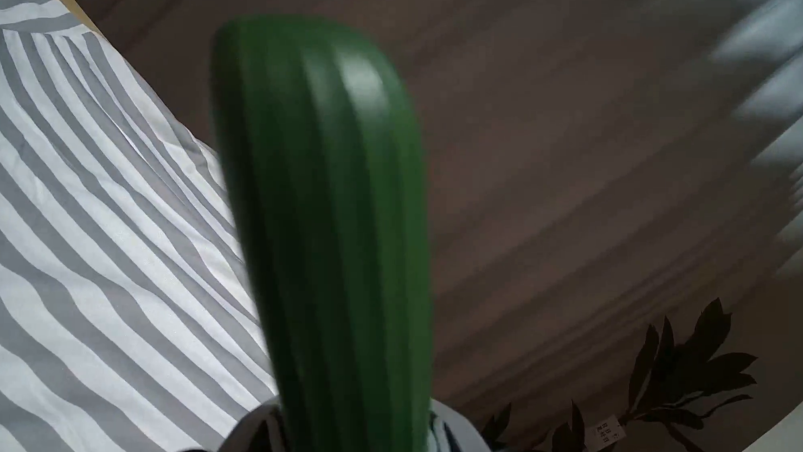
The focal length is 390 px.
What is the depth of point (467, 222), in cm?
109.8
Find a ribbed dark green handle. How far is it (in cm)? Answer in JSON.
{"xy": [321, 154], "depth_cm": 5.5}
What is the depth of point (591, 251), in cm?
115.3
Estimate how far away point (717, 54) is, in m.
0.91
